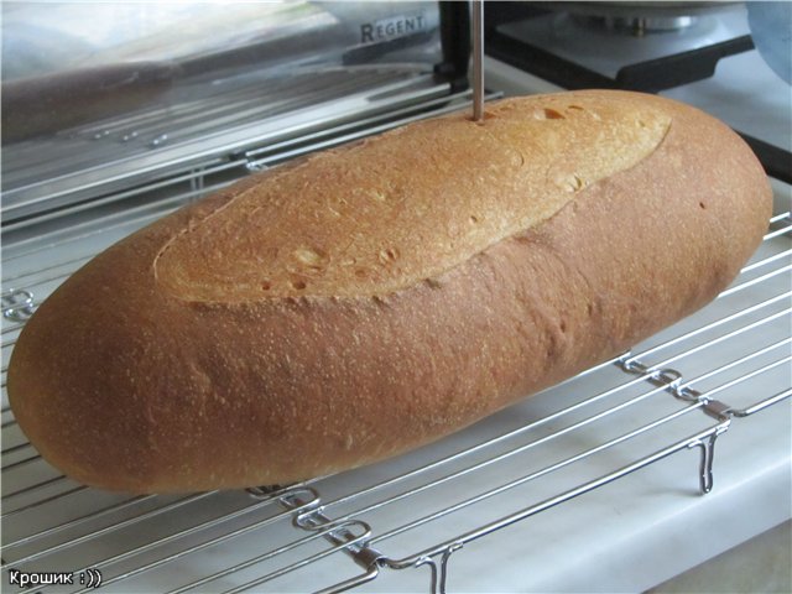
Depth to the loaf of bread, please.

25.8 inches.

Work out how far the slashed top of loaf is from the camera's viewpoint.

27.0 inches.

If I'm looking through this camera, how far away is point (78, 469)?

24.9 inches.

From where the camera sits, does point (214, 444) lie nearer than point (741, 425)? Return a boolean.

True

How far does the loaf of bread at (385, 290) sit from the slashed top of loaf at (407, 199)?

1.8 inches.

